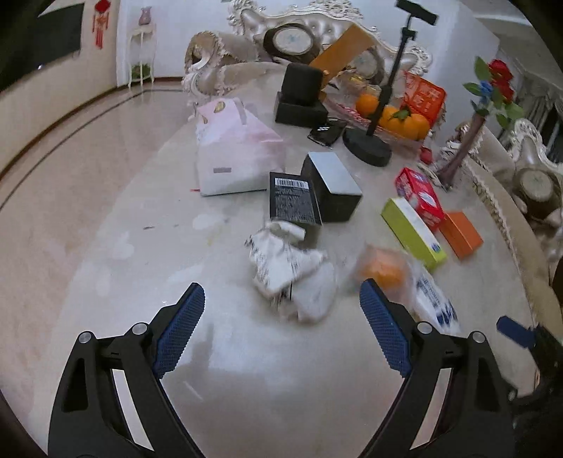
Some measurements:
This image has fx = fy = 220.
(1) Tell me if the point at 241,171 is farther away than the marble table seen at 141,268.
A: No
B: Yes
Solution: B
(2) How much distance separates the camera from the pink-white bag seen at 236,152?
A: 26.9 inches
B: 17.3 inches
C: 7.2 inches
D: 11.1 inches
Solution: C
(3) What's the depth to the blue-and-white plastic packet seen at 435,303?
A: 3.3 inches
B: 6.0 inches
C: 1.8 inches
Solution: B
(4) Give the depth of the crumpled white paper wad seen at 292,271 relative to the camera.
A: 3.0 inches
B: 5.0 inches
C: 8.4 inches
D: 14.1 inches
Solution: B
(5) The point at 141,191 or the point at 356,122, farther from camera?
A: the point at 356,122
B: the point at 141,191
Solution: A
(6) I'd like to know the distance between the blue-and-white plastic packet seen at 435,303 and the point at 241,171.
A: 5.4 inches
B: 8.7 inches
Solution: B
